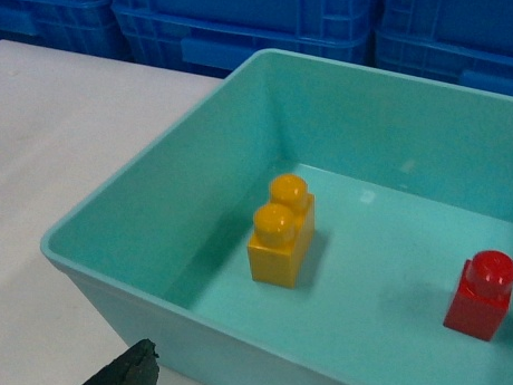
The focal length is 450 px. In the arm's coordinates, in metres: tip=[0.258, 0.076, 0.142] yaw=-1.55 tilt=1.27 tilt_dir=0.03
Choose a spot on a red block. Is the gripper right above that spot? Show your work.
Red block: at (480, 295)
Going straight down, the gripper lands: below the image
Error right in the image ≈ 0.088 m
Error up in the image ≈ 0.110 m
Image right, in the arm's axes = (cos(yaw), sin(yaw)) = (cos(-1.55), sin(-1.55)) = (0.021, -1.000)
Image up, in the arm's axes = (-sin(yaw), cos(yaw)) = (1.000, 0.021)
Move = error right × image right + error up × image up = 0.088 × (0.021, -1.000) + 0.110 × (1.000, 0.021) = (0.112, -0.086) m
Goal = tip + move = (0.258, 0.076) + (0.112, -0.086) = (0.370, -0.010) m
Length of the move = √(0.112² + (-0.086)²) = 0.141 m
Lined up (within 0.02 m)? 0.141 ≥ 0.02, so no
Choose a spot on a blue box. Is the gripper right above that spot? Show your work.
Blue box: at (306, 365)
Going straight down, the gripper lands: below the image
Error right in the image ≈ -0.010 m
Error up in the image ≈ 0.030 m
Image right, in the arm's axes = (cos(yaw), sin(yaw)) = (cos(-1.55), sin(-1.55)) = (0.021, -1.000)
Image up, in the arm's axes = (-sin(yaw), cos(yaw)) = (1.000, 0.021)
Move = error right × image right + error up × image up = -0.010 × (0.021, -1.000) + 0.030 × (1.000, 0.021) = (0.030, 0.011) m
Goal = tip + move = (0.258, 0.076) + (0.030, 0.011) = (0.288, 0.087) m
Length of the move = √(0.030² + 0.011²) = 0.032 m
Lined up (within 0.02 m)? 0.032 ≥ 0.02, so no
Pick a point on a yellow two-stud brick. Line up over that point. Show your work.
Yellow two-stud brick: at (282, 231)
Going straight down, the gripper lands: below the image
Error right in the image ≈ -0.027 m
Error up in the image ≈ 0.148 m
Image right, in the arm's axes = (cos(yaw), sin(yaw)) = (cos(-1.55), sin(-1.55)) = (0.021, -1.000)
Image up, in the arm's axes = (-sin(yaw), cos(yaw)) = (1.000, 0.021)
Move = error right × image right + error up × image up = -0.027 × (0.021, -1.000) + 0.148 × (1.000, 0.021) = (0.147, 0.030) m
Goal = tip + move = (0.258, 0.076) + (0.147, 0.030) = (0.405, 0.106) m
Length of the move = √(0.147² + 0.030²) = 0.150 m
Lined up before the move (within 0.02 m)? 0.150 ≥ 0.02, so no
